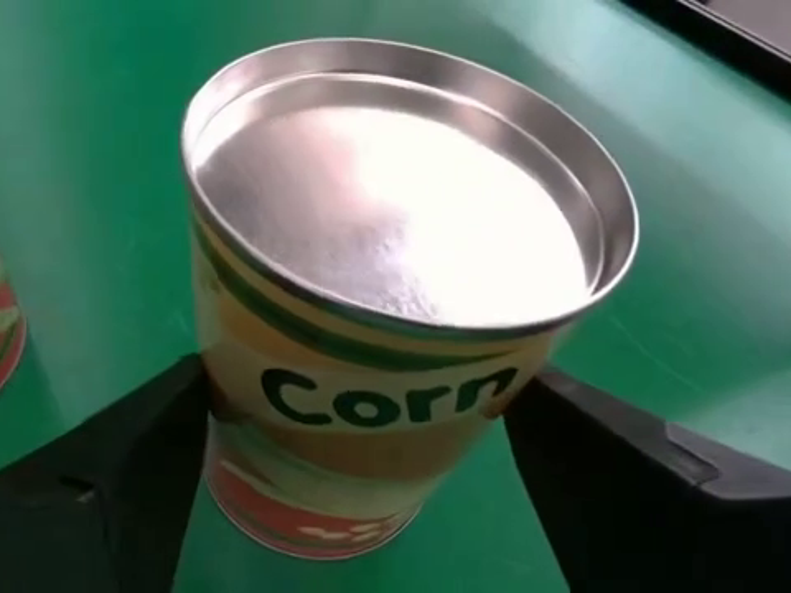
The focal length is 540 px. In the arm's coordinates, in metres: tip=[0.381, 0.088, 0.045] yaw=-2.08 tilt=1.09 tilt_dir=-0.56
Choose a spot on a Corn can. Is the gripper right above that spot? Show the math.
Corn can: at (406, 214)
Going straight down, the gripper lands at: (370, 383)
Error right in the picture ~ -0.001 m
Error up in the picture ~ 0.004 m
Picture right, in the arm's axes = (cos(yaw), sin(yaw)) = (cos(-2.08), sin(-2.08)) = (-0.487, -0.873)
Picture up, in the arm's axes = (-sin(yaw), cos(yaw)) = (0.873, -0.487)
Move = error right * picture right + error up * picture up = -0.001 * (-0.487, -0.873) + 0.004 * (0.873, -0.487) = (0.004, -0.001) m
Target = tip + move = (0.381, 0.088) + (0.004, -0.001) = (0.385, 0.087) m
Length of the move = sqrt(0.004**2 + (-0.001)**2) = 0.004 m
Lined up (within 0.02 m)? 0.004 < 0.02, so yes
